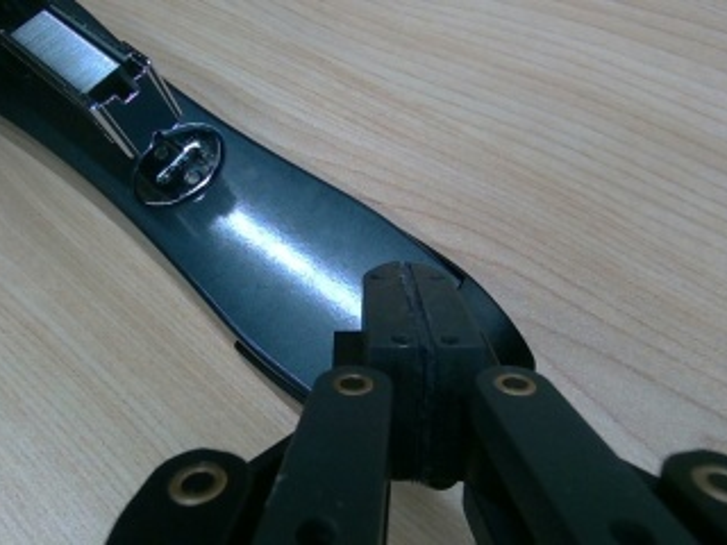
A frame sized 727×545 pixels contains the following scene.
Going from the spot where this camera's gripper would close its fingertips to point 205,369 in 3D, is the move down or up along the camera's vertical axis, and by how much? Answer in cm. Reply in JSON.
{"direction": "down", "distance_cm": 1.9}

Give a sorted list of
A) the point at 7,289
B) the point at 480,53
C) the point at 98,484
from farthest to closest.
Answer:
the point at 480,53, the point at 7,289, the point at 98,484

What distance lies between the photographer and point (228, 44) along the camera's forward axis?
180 millimetres

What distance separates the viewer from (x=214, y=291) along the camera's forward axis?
0.426ft

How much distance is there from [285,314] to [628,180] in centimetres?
10.6

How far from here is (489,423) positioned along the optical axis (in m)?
0.06

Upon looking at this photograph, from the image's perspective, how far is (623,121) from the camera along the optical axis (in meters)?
0.15

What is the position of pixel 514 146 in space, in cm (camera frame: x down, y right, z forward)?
(-3.8, 4.6, 15.0)

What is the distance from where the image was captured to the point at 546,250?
0.445ft

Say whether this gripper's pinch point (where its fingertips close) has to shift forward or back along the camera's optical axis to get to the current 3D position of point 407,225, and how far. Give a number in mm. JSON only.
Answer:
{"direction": "forward", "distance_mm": 30}

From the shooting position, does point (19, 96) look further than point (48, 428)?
Yes

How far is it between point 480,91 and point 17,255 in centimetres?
15.5

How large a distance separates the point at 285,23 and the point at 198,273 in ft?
0.35

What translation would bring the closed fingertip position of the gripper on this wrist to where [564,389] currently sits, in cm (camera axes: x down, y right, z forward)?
(2.2, 4.1, 0.8)

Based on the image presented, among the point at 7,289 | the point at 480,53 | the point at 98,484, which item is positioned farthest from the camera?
the point at 480,53

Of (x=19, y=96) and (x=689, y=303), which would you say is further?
(x=19, y=96)

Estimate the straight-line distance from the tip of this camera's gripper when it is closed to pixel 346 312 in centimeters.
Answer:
1.4

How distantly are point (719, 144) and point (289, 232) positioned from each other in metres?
0.13

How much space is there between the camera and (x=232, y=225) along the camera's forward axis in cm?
13.6

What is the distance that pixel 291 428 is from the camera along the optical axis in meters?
0.11

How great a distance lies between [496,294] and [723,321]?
56mm

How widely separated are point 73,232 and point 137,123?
1.99 inches

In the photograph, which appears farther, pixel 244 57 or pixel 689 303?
pixel 244 57

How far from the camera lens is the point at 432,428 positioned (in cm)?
7.5

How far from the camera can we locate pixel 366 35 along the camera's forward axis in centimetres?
17.5

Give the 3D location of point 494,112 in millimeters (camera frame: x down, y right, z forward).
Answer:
(-51, 41, 156)

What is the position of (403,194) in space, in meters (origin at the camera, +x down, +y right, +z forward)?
(-0.023, 0.012, 0.147)
